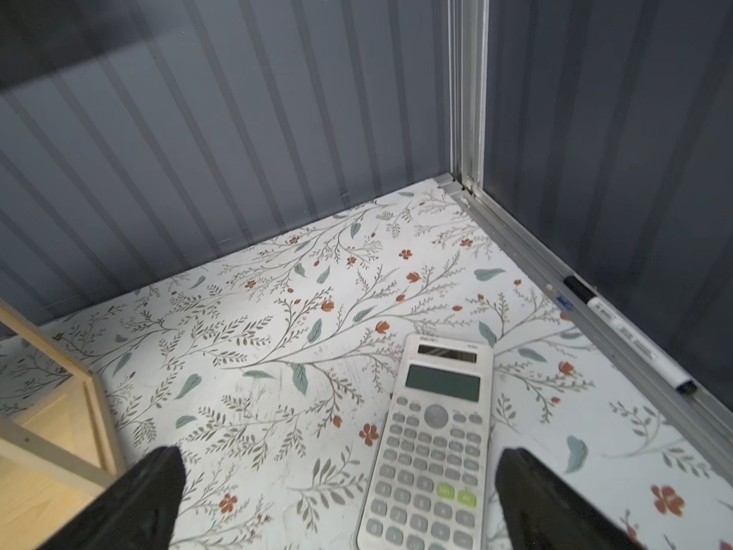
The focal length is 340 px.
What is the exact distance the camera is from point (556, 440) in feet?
0.892

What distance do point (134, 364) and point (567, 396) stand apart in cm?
46.8

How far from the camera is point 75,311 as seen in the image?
51.4cm

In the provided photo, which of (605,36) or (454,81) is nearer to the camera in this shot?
(605,36)

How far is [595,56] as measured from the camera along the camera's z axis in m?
0.295

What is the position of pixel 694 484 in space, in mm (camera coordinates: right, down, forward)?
(218, 130, 242)

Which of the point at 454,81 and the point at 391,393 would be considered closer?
the point at 391,393

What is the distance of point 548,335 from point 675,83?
0.652 feet

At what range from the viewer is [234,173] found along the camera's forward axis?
0.479 meters

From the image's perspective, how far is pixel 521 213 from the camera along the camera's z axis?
488 millimetres

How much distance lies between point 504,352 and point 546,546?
260mm

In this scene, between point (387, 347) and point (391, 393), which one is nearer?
point (391, 393)

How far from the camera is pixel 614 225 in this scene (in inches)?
13.46

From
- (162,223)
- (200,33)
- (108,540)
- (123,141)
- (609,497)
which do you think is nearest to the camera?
(108,540)

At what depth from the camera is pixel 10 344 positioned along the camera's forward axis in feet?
1.546

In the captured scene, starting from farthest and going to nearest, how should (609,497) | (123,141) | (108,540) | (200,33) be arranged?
(123,141) > (200,33) > (609,497) > (108,540)

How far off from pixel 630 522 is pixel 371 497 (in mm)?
169

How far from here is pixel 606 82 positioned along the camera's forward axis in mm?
293

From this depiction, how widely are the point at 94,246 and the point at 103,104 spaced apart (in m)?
0.197

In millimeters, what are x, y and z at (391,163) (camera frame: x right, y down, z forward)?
(37, -166, 542)

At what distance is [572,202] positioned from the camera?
0.384 meters

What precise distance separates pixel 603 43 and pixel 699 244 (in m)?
0.163

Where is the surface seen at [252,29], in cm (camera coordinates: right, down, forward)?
(-13.6, -27.1, 38.8)
